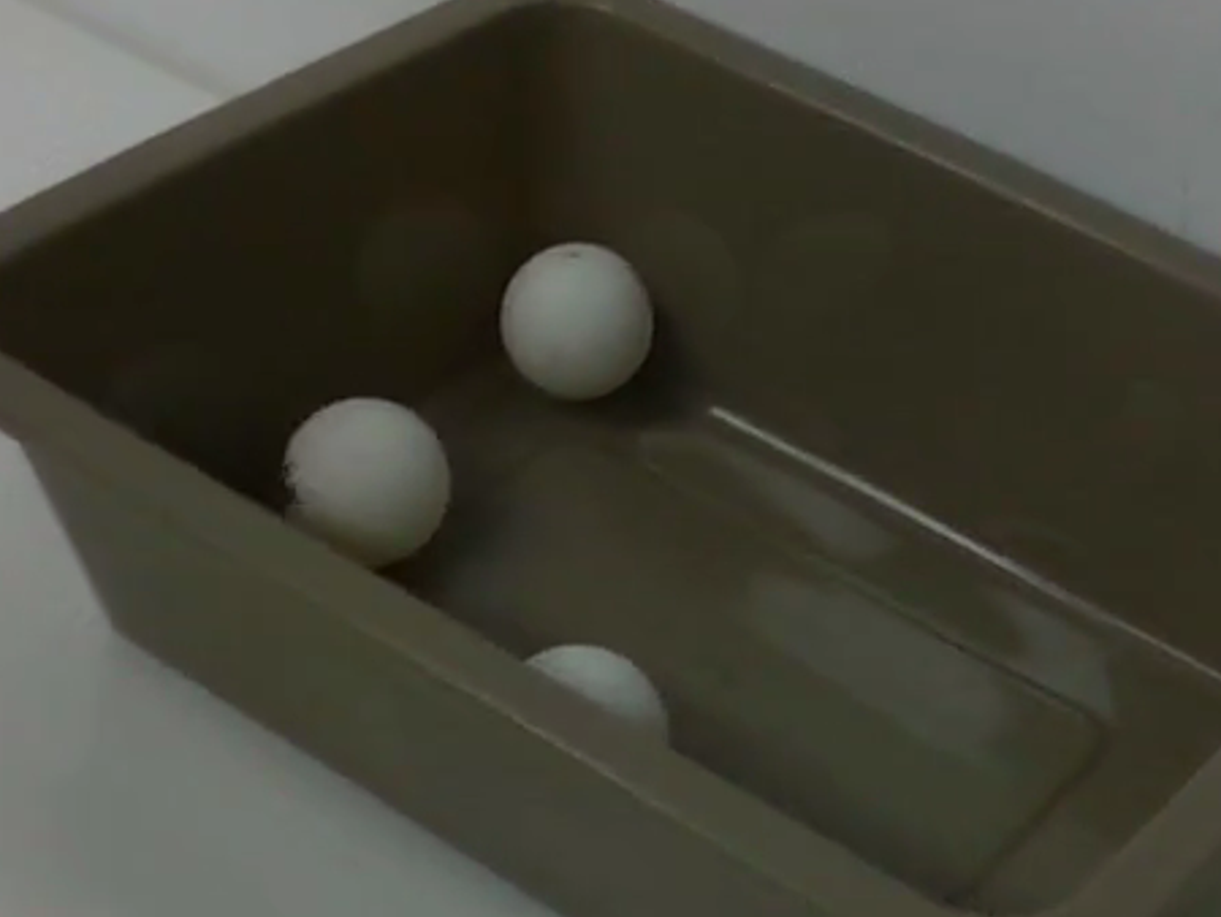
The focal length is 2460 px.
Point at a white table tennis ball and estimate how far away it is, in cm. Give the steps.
Pixel: (571, 297)
Endpoints: (543, 254), (611, 390)
Size in pixels = sqrt((611 - 543)^2 + (390 - 254)^2) = 152 px
Actual size: about 3.9 cm
Distance from the camera = focal length * actual size / size in pixels = 2460 * 3.9 / 152 = 63.1 cm
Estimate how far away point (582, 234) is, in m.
0.669
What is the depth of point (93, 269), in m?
0.552
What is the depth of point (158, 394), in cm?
58.0
